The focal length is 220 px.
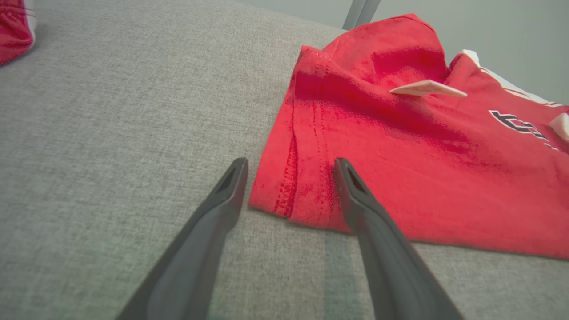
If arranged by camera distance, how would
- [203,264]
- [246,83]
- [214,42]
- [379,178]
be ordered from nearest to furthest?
[203,264]
[379,178]
[246,83]
[214,42]

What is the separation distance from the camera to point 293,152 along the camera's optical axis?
0.118m

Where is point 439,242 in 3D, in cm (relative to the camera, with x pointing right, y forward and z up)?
(8.1, 10.9, -4.6)

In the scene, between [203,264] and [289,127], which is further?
[289,127]

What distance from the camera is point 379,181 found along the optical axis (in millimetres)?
119

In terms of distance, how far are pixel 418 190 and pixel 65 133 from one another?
0.602 feet

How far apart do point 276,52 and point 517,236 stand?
0.204 metres

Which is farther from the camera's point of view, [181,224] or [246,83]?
[246,83]

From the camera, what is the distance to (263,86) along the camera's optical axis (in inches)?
5.89

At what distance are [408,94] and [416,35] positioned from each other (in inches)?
2.68

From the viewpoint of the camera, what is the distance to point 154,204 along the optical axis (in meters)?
0.089

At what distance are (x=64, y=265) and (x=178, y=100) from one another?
8.9 cm

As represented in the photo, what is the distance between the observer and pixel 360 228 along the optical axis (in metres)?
0.079

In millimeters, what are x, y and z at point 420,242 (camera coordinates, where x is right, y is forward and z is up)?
(70, 110, -46)

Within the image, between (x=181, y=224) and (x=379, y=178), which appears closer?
(x=181, y=224)

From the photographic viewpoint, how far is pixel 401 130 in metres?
0.148

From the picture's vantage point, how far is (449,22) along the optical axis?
0.533 m

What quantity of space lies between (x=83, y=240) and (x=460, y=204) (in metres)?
0.181

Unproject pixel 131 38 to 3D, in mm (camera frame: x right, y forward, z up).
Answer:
(-109, 151, 83)

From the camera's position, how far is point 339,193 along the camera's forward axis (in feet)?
0.327

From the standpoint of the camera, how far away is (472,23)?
530 mm

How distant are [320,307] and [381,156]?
87 millimetres

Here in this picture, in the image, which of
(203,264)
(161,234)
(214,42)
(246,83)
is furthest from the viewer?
(214,42)
